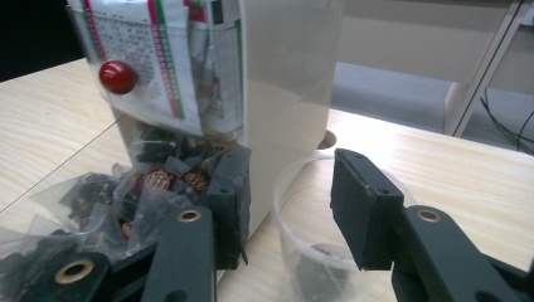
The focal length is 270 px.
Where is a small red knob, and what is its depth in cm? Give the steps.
Position in the image: (117, 76)
Opposite edges: (118, 61), (118, 93)
Span in the image = 93 − 61 = 32 px
Real span ≈ 1.6 cm
Depth = focal length × real span / span in the image = 270 × 1.6 / 32 = 13.5 cm
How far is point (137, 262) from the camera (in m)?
0.061
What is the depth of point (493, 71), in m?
1.145
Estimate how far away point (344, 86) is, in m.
1.879
